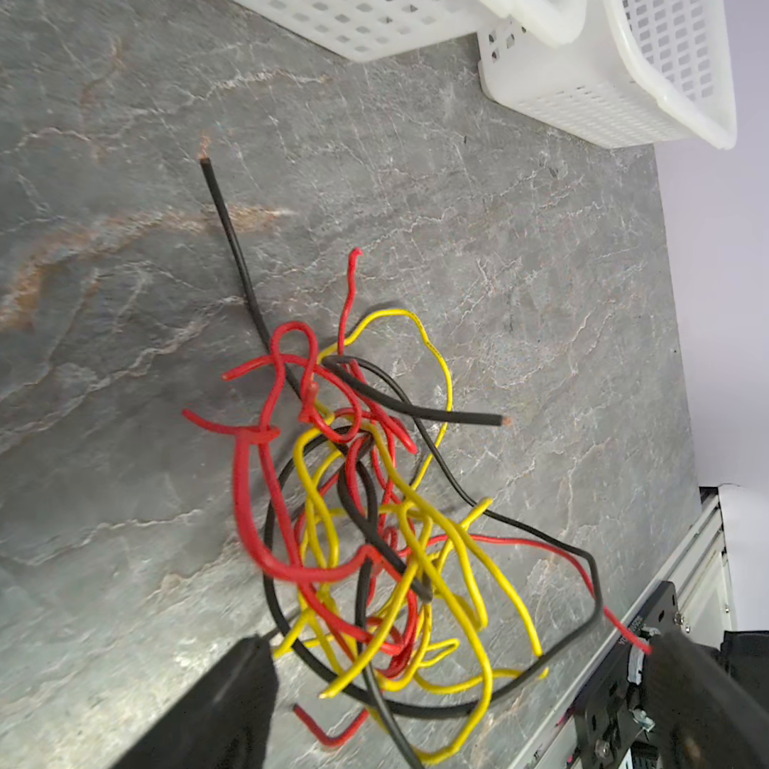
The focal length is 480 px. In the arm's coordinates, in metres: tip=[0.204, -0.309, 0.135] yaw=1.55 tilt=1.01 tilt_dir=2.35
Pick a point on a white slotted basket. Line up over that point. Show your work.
White slotted basket: pixel (636, 84)
Spot straight below the gripper: (203, 589)
Gap right in the image ~ 0.163 m
Gap up in the image ~ 0.237 m
Image right, in the arm's axes = (cos(yaw), sin(yaw)) = (cos(1.55), sin(1.55)) = (0.021, 1.000)
Image up, in the arm's axes = (-sin(yaw), cos(yaw)) = (-1.000, 0.021)
Move = gap right * image right + gap up * image up = 0.163 * (0.021, 1.000) + 0.237 * (-1.000, 0.021) = (-0.234, 0.168) m
Target = tip + move = (0.204, -0.309) + (-0.234, 0.168) = (-0.030, -0.141) m
Distance to move = sqrt((-0.234)**2 + 0.168**2) = 0.288 m
Lined up before moving (within 0.02 m)? 0.288 >= 0.02, so no
